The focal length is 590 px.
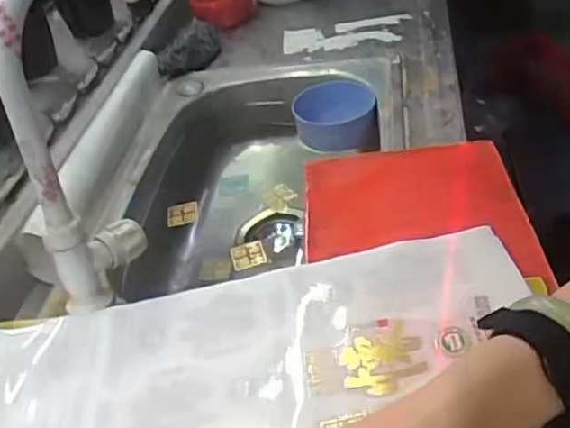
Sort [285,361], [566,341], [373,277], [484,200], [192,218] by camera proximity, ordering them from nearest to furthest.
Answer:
[566,341], [285,361], [373,277], [484,200], [192,218]

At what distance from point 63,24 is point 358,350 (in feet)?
2.56

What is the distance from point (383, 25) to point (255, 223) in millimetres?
414

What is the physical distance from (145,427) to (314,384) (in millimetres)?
128

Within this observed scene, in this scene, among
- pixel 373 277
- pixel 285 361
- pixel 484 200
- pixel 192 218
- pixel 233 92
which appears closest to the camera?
pixel 285 361

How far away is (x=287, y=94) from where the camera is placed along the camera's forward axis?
88.1cm

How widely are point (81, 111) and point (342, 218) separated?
1.334 feet

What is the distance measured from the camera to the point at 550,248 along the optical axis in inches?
42.81

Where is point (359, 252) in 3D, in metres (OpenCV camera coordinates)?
(0.069, 0.036, 0.546)

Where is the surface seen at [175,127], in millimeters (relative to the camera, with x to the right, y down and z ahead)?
(-147, -117, 822)

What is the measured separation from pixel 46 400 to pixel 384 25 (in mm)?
721

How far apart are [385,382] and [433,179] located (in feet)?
0.80

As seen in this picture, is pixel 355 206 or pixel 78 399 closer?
pixel 78 399

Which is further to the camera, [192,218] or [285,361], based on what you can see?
[192,218]

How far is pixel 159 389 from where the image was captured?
0.48 meters

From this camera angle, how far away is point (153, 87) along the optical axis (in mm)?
853

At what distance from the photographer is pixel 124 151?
2.516 feet

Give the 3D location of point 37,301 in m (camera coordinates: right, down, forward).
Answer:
(-0.254, 0.090, 0.649)

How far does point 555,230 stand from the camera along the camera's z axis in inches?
44.32

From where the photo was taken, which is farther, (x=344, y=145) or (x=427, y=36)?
(x=427, y=36)

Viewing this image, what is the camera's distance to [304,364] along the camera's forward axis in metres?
0.47

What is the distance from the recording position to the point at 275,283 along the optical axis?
1.758 ft

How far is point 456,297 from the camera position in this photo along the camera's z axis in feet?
1.59
